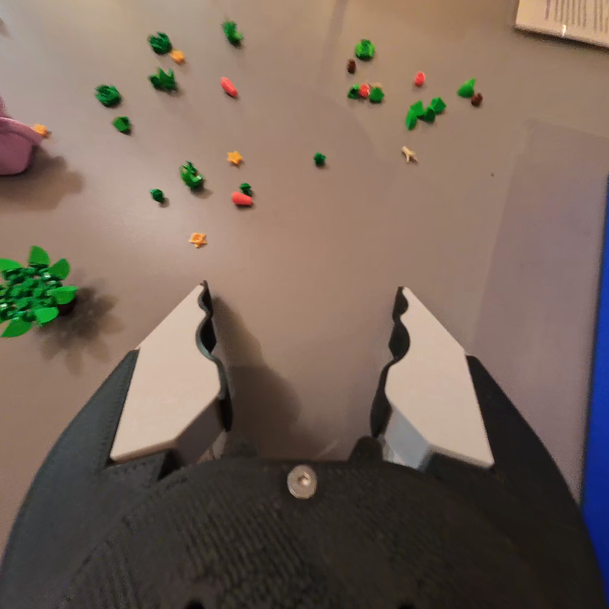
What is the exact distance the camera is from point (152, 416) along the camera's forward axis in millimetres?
65

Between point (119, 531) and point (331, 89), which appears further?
point (331, 89)

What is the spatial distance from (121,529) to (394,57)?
30.5cm

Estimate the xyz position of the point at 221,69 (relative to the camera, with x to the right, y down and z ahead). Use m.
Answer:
(-0.065, -0.184, 0.201)

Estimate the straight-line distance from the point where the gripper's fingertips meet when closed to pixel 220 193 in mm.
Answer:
86

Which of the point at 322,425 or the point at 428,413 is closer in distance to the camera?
the point at 428,413

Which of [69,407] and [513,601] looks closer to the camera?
[513,601]

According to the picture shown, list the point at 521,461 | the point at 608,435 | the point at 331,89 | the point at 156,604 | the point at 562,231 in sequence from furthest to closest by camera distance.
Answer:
1. the point at 331,89
2. the point at 562,231
3. the point at 608,435
4. the point at 521,461
5. the point at 156,604

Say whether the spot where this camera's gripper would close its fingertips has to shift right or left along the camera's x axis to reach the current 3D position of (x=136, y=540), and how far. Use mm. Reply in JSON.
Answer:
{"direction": "left", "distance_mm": 28}

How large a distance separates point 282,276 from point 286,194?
0.059m

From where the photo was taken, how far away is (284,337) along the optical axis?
0.487 ft

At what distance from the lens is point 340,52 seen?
0.206 metres

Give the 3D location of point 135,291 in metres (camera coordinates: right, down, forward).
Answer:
(-0.102, -0.008, 0.154)

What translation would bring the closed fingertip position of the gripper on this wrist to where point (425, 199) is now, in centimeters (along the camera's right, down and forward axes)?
(8.2, -5.6, 2.0)

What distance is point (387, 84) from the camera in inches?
7.80

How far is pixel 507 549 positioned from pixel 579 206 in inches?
8.86

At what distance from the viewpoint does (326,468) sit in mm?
52

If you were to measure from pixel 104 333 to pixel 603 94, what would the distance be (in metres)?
0.392

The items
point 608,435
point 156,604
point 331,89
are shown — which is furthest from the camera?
point 331,89

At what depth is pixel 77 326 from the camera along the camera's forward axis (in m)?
0.148

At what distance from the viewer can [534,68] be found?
203 mm

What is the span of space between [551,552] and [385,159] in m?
0.200

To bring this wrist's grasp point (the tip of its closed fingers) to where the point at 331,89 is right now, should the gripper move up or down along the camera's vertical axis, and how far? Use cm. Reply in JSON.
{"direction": "up", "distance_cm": 15.1}

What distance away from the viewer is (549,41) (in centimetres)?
21.1

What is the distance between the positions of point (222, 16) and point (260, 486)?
1.083 feet

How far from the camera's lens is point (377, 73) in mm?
201

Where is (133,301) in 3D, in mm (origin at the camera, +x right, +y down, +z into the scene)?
(-102, -2, 153)
